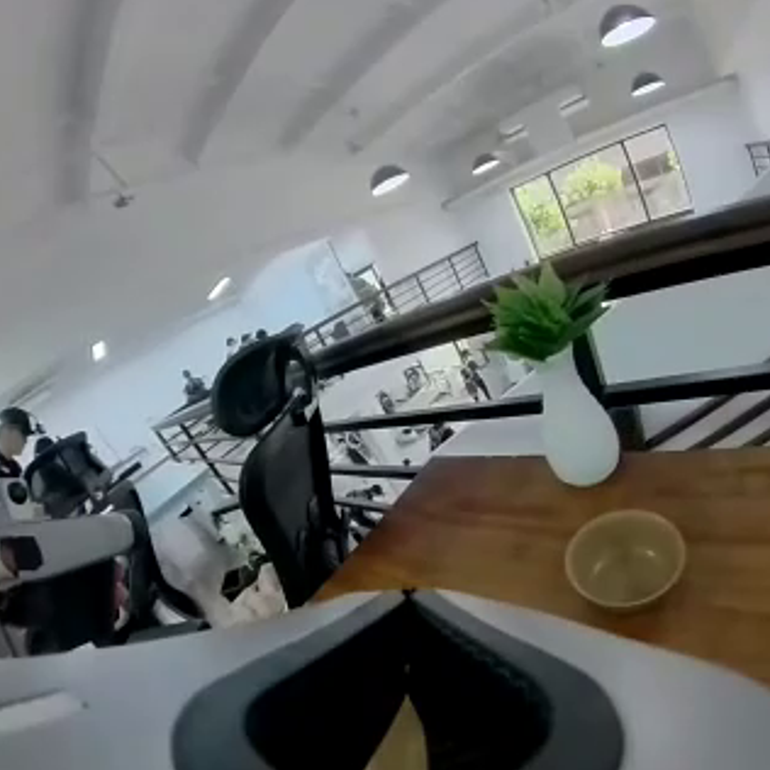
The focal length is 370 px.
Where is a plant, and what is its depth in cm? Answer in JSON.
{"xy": [537, 313], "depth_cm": 41.1}
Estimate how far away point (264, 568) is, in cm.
112.7
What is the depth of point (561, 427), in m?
0.491
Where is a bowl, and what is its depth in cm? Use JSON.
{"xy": [625, 561], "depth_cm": 37.3}
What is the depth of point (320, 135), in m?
4.507
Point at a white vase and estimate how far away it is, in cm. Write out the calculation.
Location: (581, 444)
Opposite edges: (545, 437), (599, 405)
Apparent size = √((599 - 545)² + (437 - 405)²) = 63 px
Real size ≈ 8.8 cm
Distance from the camera = focal length · real size / apparent size = 370 · 8.8 / 63 = 51.7 cm
